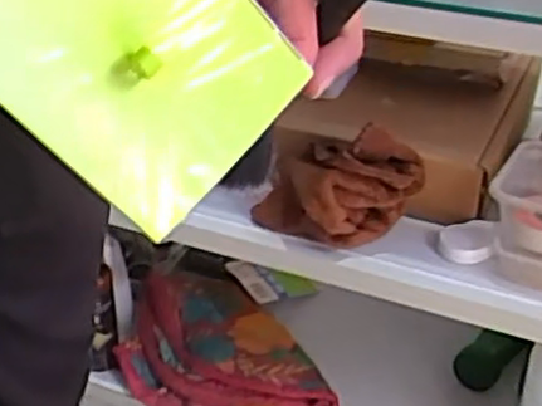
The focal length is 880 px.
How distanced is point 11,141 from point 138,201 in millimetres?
248

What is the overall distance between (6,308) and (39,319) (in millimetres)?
28

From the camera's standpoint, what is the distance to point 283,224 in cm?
83.3

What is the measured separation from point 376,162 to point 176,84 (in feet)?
1.679

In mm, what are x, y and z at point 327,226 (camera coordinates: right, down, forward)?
(50, 22, 786)

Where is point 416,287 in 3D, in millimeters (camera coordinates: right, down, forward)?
(135, 78, 816)

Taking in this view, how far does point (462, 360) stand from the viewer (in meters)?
1.099

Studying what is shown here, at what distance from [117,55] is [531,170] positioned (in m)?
0.574

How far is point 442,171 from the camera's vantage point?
853 millimetres

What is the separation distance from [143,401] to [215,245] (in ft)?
0.833

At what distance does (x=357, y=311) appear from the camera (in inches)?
44.10

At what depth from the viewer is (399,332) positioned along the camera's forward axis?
43.16 inches

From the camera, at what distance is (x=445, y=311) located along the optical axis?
810mm

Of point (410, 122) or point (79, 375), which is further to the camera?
point (410, 122)

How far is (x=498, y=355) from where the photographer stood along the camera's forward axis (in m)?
1.039

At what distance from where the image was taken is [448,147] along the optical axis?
857 mm

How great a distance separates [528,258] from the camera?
77.4cm

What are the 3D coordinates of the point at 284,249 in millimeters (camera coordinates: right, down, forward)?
(13, 45, 837)

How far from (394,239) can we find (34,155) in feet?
1.370
